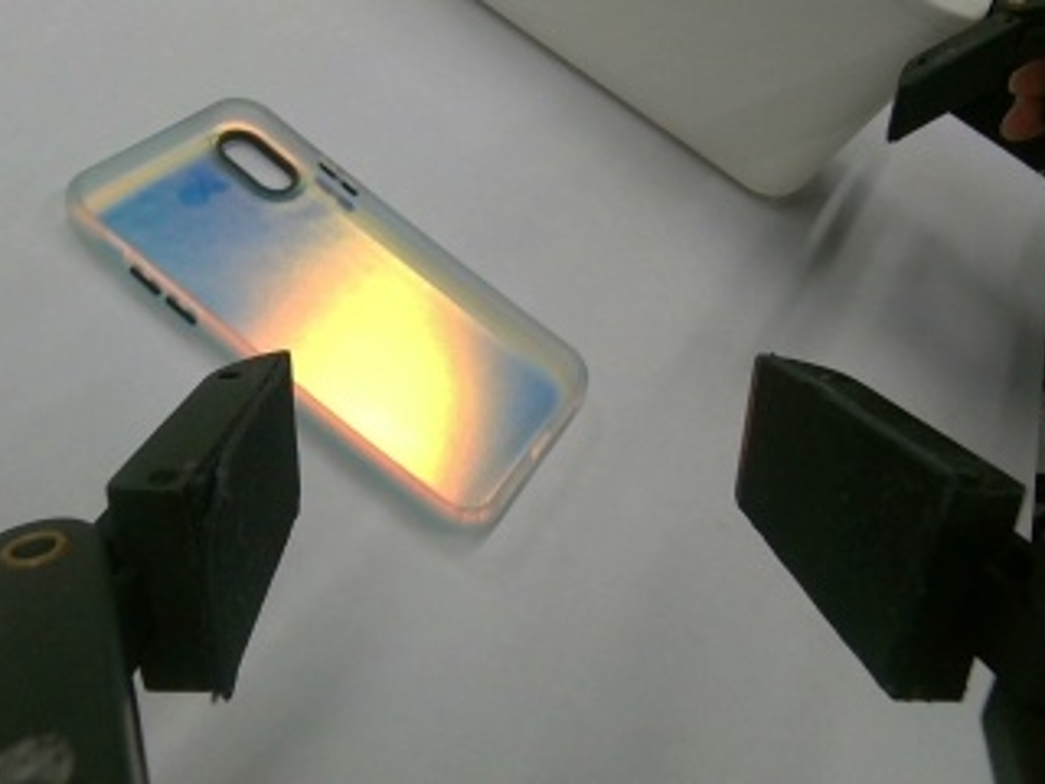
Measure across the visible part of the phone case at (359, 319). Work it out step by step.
Physical size ≈ 15.7 cm
Edge pixels: (135, 144), (539, 460)
Size in the image = √((539 − 135)² + (460 − 144)²) = 513 px
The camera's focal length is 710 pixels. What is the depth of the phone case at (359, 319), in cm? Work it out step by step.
Distance from the camera = focal length × physical size / size in the image = 710 × 15.7 / 513 = 21.7 cm
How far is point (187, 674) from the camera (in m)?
0.073
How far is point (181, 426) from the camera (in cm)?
8.1
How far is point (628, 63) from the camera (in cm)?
29.9
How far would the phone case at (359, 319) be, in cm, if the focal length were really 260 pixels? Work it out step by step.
Distance from the camera = focal length × physical size / size in the image = 260 × 15.7 / 513 = 8.0 cm
